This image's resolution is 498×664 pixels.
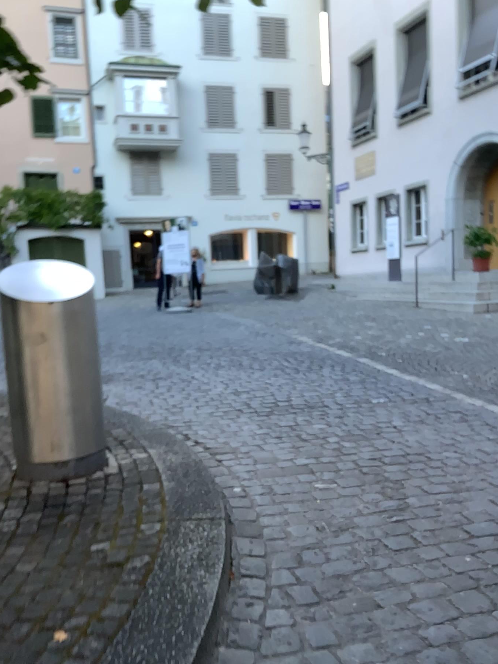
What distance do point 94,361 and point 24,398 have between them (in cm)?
40

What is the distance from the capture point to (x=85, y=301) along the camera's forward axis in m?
3.24

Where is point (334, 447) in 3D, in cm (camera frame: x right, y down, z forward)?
(57, 78, 400)

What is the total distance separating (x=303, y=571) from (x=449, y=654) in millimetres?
640

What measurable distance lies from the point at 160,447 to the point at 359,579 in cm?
180

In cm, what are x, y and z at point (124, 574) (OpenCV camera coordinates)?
(-47, 91, 223)

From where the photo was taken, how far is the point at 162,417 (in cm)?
468

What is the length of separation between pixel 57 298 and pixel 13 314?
0.28 m

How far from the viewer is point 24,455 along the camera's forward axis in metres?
3.11

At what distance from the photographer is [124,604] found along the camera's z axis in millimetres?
2029

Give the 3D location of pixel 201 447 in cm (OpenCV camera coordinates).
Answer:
(-31, 77, 394)

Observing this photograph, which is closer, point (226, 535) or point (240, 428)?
point (226, 535)

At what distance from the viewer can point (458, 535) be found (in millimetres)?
2743

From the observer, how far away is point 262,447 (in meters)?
4.01

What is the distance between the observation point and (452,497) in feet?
10.4

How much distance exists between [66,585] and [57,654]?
1.34 feet

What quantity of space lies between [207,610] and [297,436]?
7.60 ft

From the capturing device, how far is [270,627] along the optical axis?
2.04 metres

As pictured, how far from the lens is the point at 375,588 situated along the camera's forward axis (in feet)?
7.58
